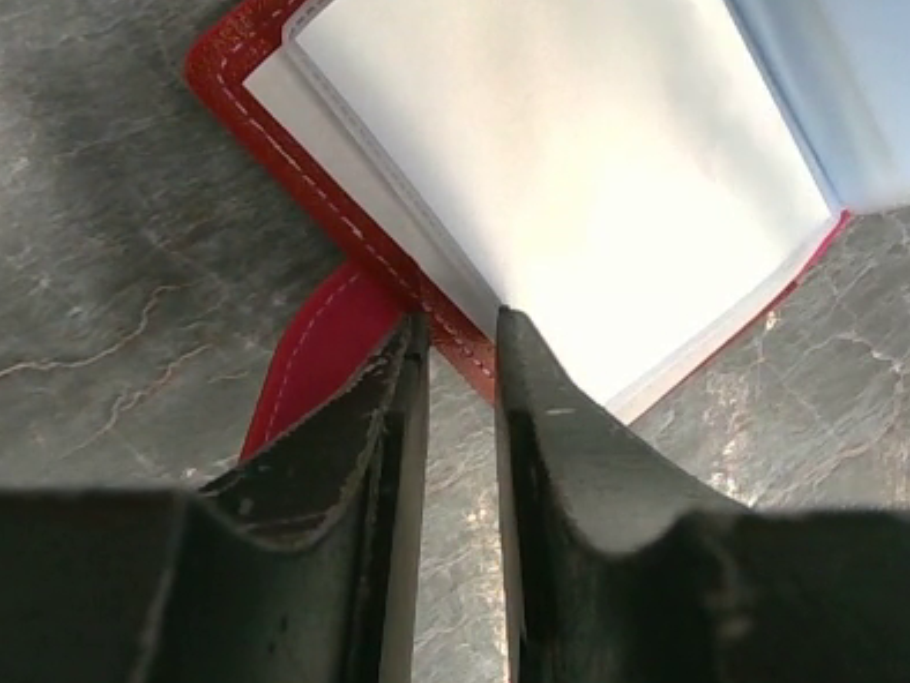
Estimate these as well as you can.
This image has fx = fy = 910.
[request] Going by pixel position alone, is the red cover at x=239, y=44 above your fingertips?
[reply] yes
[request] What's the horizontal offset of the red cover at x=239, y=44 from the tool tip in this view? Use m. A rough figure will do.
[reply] left by 0.03 m
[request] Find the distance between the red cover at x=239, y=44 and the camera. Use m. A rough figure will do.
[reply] 0.12 m
